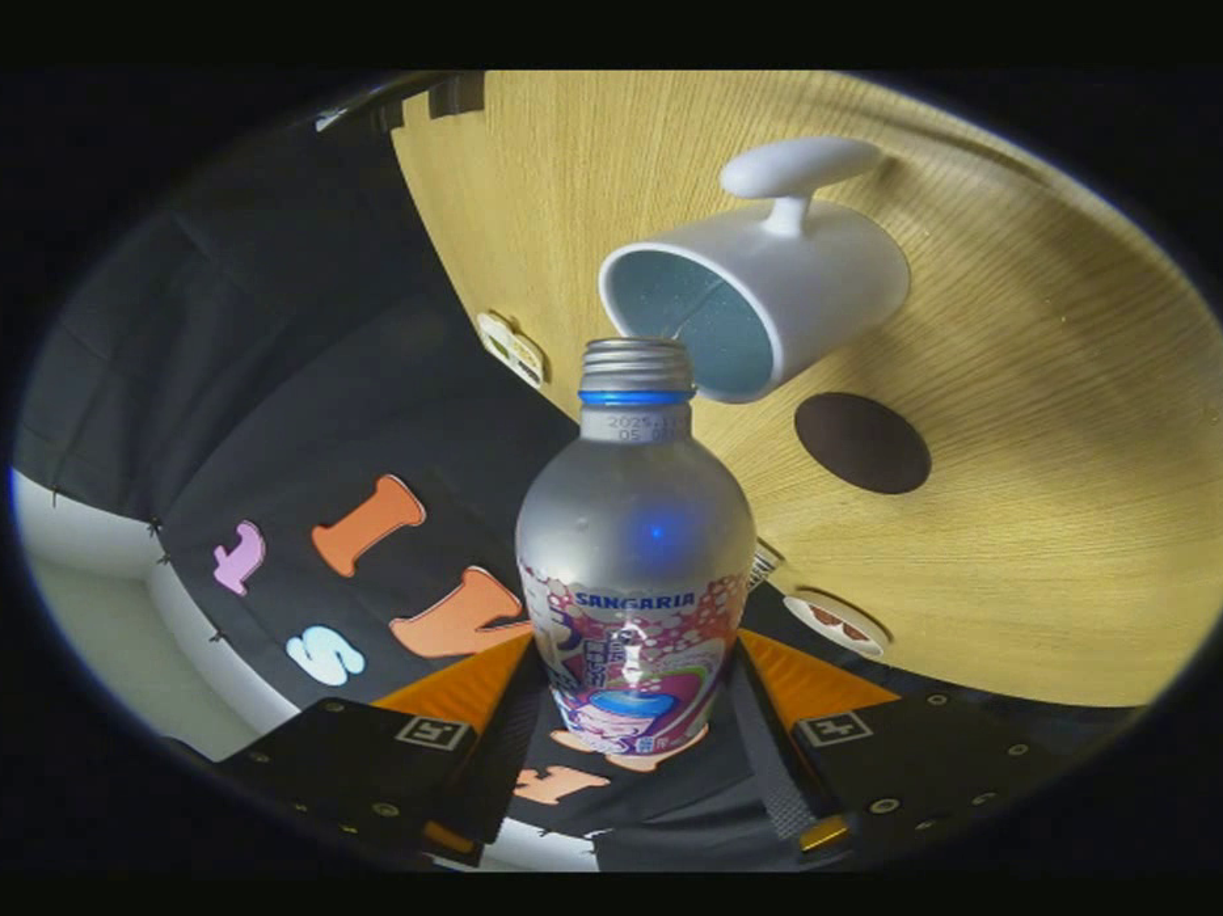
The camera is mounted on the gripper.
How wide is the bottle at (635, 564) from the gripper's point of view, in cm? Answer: About 6.0 cm.
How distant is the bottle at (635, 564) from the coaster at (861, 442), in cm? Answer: About 17.6 cm.
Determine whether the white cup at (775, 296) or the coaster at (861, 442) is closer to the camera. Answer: The white cup.
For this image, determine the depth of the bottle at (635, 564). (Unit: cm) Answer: About 9.3 cm.
